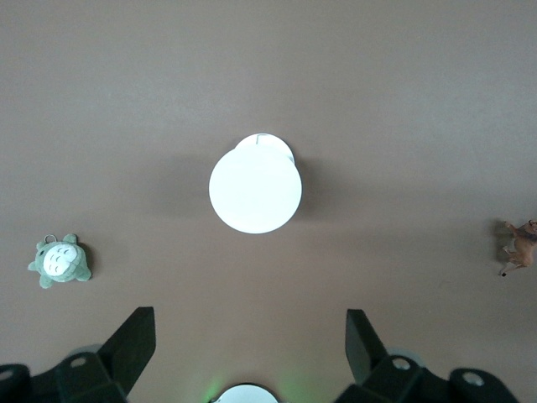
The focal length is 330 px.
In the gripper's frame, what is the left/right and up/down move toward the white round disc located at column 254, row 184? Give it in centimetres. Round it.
Move the gripper 1 centimetre left and 7 centimetres up.

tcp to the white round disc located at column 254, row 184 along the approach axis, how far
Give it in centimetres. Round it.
25 centimetres ahead.

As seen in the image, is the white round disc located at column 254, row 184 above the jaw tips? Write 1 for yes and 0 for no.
1.

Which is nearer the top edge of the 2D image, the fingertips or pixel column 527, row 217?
Pixel column 527, row 217 is closer to the top edge than the fingertips.

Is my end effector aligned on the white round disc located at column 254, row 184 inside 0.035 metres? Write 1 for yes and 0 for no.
0

